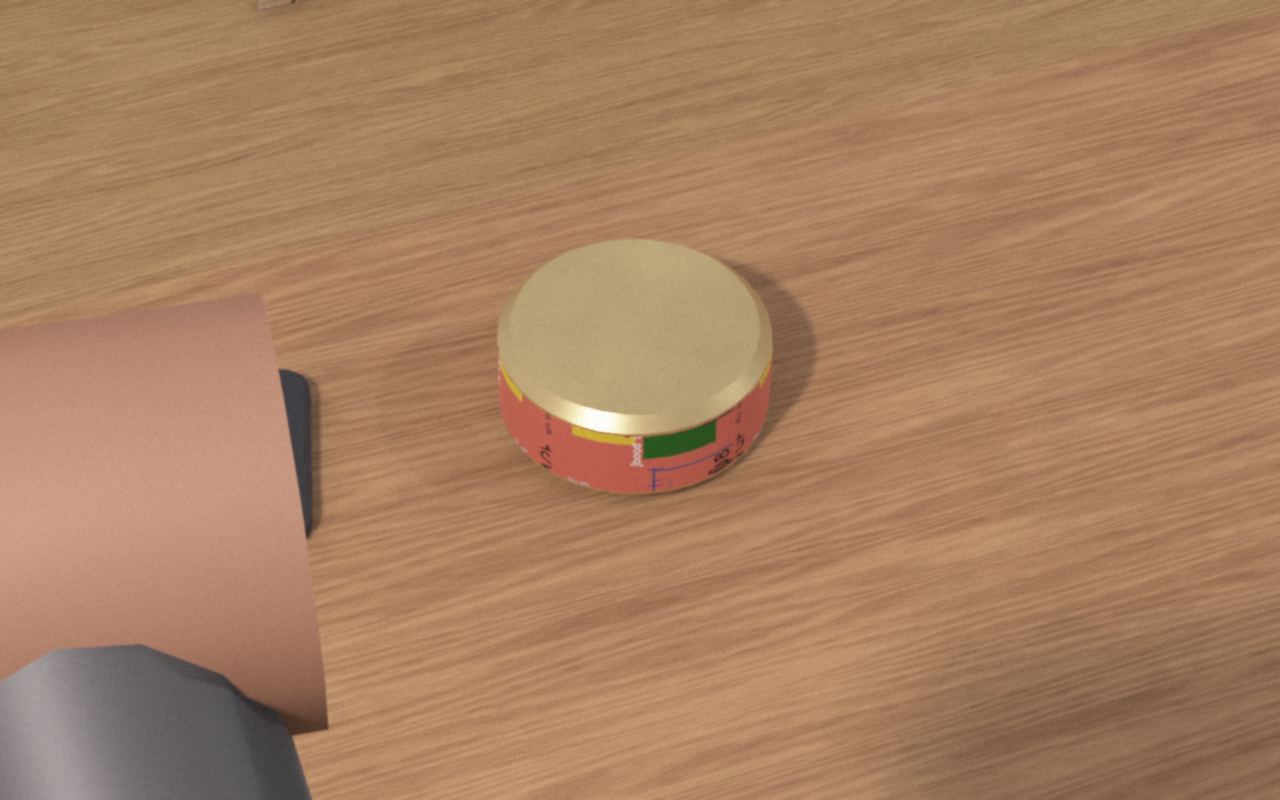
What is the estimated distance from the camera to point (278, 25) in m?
2.184

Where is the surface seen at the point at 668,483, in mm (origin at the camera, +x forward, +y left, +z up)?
(915, -9, -25)

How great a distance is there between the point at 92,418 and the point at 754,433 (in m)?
0.553

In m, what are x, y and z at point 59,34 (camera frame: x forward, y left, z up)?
(2.174, 0.420, 0.265)

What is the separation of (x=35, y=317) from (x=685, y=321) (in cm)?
21.5

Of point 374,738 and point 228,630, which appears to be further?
point 374,738

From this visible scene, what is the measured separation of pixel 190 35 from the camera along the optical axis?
2.175 m

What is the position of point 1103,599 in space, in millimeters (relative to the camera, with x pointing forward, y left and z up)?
(895, -138, -59)

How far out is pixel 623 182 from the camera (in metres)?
1.021

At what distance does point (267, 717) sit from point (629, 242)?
0.562 metres

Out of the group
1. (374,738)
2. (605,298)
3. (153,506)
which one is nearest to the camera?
(153,506)

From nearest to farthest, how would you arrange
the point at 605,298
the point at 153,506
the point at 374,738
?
the point at 153,506 < the point at 374,738 < the point at 605,298

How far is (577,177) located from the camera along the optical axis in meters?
2.073

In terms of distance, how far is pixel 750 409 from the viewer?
917 millimetres

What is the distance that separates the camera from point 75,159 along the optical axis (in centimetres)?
208.1

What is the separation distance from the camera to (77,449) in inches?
15.16

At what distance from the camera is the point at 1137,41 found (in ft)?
7.159

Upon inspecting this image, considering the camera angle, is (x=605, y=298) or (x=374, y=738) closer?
(x=374, y=738)

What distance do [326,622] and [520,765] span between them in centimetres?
7.8

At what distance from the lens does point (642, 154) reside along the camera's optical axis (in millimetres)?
2091

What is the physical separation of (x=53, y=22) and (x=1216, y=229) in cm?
134.7

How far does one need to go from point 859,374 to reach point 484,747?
18.8 cm

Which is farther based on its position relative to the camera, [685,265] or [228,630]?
[685,265]
